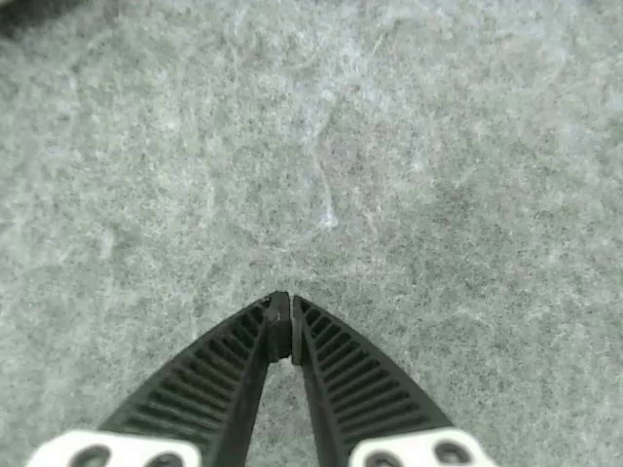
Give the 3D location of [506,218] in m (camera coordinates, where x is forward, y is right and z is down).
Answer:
(0.155, 0.065, -0.005)

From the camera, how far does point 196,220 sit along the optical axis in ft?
0.441

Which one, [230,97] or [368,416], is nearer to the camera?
[368,416]

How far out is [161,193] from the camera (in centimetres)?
13.3

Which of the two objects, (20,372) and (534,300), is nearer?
(20,372)

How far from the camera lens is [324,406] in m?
0.088

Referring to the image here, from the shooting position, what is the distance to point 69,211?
5.03 inches

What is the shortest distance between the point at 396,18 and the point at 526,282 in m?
0.102

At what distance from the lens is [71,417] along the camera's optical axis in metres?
0.125

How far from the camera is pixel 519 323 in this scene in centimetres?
15.3

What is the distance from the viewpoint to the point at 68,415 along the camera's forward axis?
4.92 inches

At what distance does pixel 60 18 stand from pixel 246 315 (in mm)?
104

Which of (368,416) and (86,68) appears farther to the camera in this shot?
(86,68)

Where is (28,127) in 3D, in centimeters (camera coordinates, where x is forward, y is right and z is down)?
(12.7, -8.4, -3.1)

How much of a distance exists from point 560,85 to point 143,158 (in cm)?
14.8

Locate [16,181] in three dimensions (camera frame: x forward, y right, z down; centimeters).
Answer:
(12.5, -8.7, -1.5)

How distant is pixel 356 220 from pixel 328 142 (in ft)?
0.089

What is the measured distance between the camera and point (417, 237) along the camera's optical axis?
0.485ft

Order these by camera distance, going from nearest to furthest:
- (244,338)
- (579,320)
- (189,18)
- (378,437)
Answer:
(378,437) < (244,338) < (189,18) < (579,320)

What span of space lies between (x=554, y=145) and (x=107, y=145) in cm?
15.1

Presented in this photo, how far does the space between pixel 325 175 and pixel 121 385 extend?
0.088 m

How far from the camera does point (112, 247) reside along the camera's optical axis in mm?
129

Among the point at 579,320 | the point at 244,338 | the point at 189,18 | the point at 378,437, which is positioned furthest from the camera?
the point at 579,320
